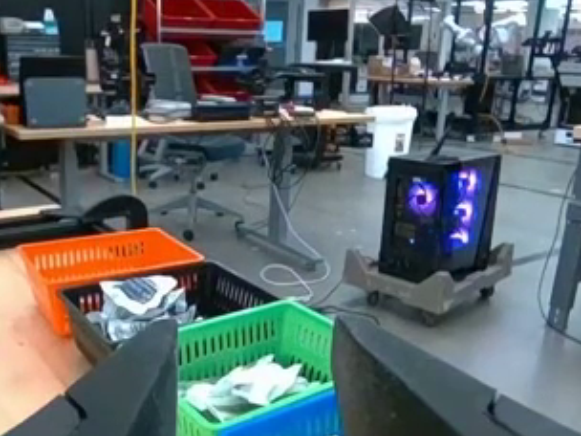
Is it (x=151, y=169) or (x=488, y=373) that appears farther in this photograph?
(x=151, y=169)

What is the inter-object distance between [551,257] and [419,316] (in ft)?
3.422

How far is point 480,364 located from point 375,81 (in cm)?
321.2

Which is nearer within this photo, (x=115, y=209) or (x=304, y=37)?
(x=115, y=209)

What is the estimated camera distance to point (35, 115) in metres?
2.080

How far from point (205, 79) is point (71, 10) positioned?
3.648 ft

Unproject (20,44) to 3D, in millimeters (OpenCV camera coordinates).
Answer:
(-1763, -1133, 3846)

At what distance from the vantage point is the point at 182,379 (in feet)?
1.410

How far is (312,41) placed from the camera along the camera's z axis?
4789mm

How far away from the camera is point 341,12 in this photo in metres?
4.583

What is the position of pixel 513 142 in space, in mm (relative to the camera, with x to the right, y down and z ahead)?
(1713, -587, 5196)

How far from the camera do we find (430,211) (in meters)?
2.371

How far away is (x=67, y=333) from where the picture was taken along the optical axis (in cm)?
51.5

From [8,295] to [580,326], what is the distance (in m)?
2.367

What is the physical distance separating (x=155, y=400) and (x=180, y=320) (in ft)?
1.482

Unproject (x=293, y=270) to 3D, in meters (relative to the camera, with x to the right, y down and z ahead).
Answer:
(0.002, 0.235, 2.791)

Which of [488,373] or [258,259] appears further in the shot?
[258,259]

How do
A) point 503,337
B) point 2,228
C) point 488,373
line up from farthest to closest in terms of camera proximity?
point 503,337 → point 488,373 → point 2,228

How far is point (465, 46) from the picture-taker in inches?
201.41

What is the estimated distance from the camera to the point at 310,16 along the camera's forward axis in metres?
4.763

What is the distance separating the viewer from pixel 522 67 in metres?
4.975

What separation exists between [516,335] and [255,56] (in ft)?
8.655

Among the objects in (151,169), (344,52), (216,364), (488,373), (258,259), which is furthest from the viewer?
(344,52)
